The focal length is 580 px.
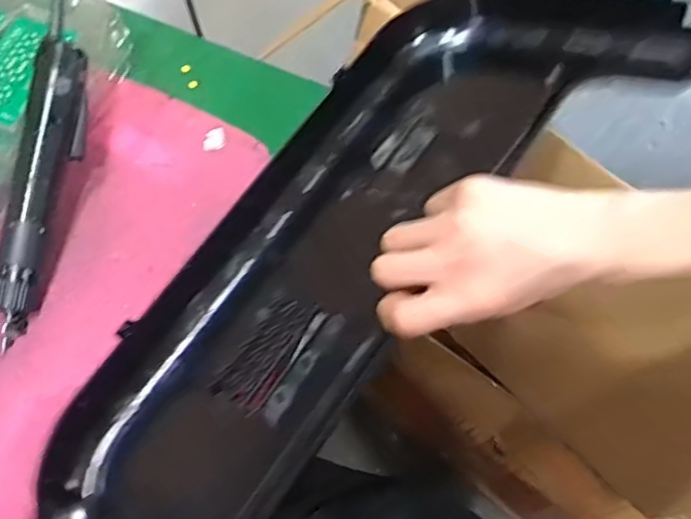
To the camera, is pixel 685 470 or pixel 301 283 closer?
pixel 301 283

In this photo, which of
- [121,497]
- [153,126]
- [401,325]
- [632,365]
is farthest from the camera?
[632,365]

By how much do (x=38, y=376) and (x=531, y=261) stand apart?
0.33 m

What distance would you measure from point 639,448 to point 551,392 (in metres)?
0.08

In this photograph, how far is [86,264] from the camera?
41.6cm

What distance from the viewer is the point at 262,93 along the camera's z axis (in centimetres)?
52.6

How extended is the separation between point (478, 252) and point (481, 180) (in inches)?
1.76

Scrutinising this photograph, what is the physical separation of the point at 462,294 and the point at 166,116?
0.31m

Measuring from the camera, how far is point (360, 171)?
0.47 m

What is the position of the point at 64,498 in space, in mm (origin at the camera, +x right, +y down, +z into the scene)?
(-167, 142, 311)

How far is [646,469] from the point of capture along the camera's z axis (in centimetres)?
57.3

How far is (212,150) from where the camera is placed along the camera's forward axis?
481 millimetres

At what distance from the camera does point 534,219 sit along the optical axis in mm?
352

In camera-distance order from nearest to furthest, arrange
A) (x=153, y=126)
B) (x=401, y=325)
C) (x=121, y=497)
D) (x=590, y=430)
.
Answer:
1. (x=401, y=325)
2. (x=121, y=497)
3. (x=153, y=126)
4. (x=590, y=430)

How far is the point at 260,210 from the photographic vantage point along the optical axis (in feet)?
1.50

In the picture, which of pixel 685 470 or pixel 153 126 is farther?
pixel 685 470

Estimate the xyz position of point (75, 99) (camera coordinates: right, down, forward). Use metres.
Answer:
(-0.197, -0.117, 0.403)

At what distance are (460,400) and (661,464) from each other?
216 millimetres

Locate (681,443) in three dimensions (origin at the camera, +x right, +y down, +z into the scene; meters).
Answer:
(0.270, 0.155, 0.538)

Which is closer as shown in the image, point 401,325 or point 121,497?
point 401,325

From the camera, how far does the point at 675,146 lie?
2.211 feet

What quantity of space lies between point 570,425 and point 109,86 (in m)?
0.54

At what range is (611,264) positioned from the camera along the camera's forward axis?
1.155ft
